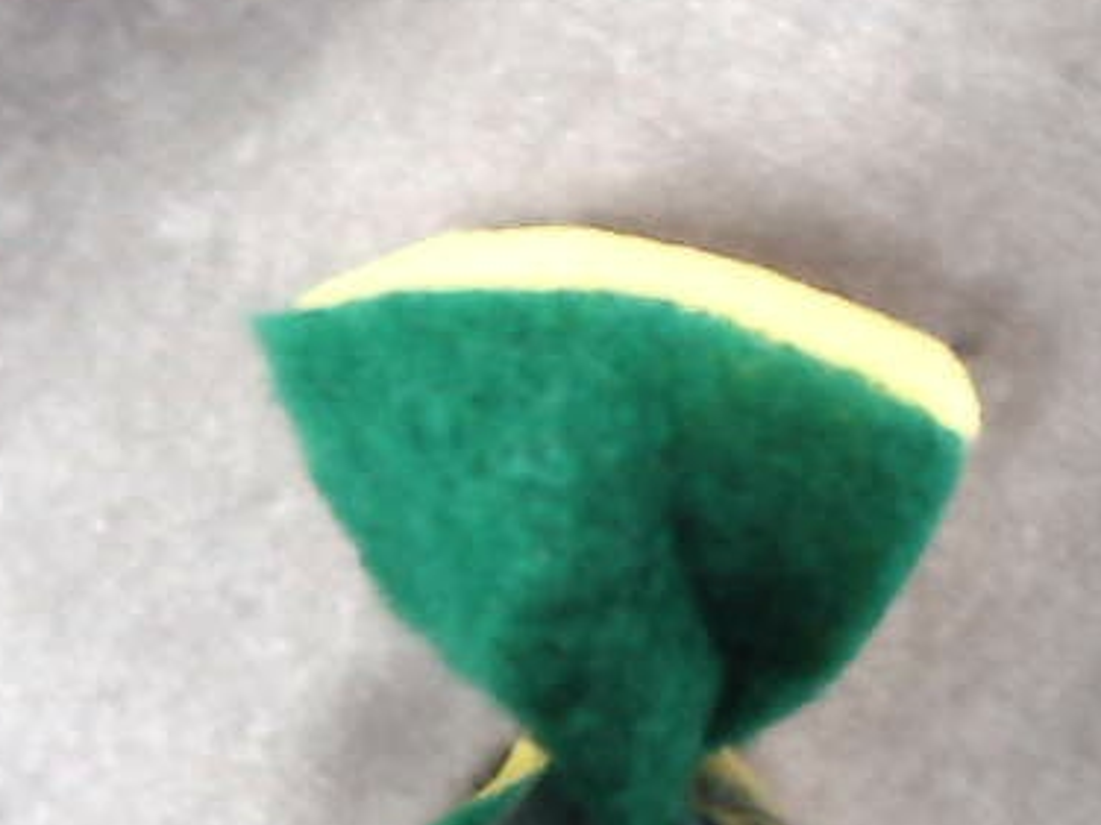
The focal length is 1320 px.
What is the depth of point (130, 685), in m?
0.150
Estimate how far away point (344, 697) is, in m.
0.148
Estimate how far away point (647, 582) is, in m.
0.119
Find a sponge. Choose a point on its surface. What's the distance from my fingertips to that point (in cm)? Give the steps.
Where the fingertips would meet: pixel (635, 771), depth ≈ 13.4 cm
Sponge: pixel (644, 474), depth ≈ 12.3 cm
Ahead = object depth - fingertip depth = 12.3 - 13.4 = -1.1 cm
Right of the fingertips ≈ 0.1 cm
Down from the fingertips ≈ -3.0 cm
Straight-line distance = √(ahead² + right² + down²) = √((-1.1)² + 0.1² + (-3.0)²) = 3.2 cm
